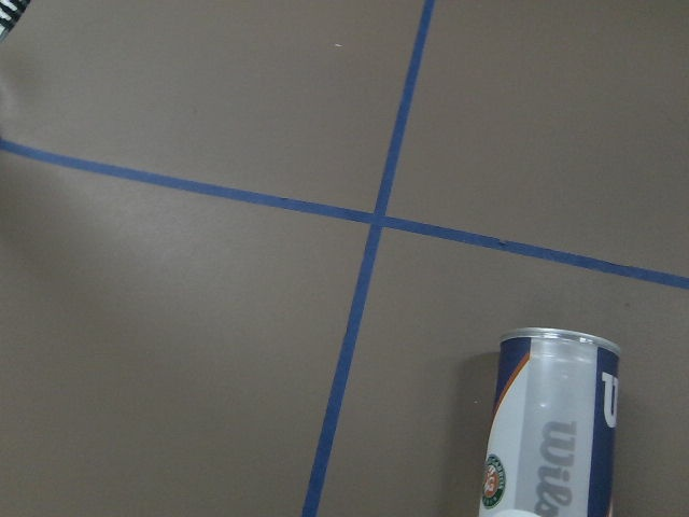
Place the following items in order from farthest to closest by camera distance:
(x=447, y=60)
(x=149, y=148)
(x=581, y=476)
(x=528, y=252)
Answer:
(x=447, y=60) → (x=149, y=148) → (x=528, y=252) → (x=581, y=476)

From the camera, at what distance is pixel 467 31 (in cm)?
48.7

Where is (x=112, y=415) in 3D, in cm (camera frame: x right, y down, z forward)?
(-16.9, 11.3, 36.4)

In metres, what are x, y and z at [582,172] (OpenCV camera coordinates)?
(0.205, -0.076, 0.430)

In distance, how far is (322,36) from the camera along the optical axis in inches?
19.20

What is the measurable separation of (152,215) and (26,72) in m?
0.21

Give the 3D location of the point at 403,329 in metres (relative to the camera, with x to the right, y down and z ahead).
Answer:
(0.045, 0.053, 0.384)

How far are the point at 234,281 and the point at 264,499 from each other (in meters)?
0.16

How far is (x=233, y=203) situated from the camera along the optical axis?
1.390 feet

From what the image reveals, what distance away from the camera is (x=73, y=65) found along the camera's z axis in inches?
18.81

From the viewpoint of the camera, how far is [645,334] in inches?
14.95

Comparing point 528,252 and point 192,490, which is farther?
point 528,252

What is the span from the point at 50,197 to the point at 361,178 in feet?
0.88

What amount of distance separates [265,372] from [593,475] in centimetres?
22.5

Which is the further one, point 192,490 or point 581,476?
point 192,490

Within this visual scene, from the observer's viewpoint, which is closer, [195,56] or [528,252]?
[528,252]

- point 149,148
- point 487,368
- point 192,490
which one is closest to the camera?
point 192,490

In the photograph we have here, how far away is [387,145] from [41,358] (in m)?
0.33

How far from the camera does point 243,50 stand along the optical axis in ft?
1.58

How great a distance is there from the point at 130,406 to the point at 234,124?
0.25 m

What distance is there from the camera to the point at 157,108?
0.46 meters

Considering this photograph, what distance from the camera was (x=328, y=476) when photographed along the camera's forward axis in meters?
0.35

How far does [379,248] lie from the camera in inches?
16.06
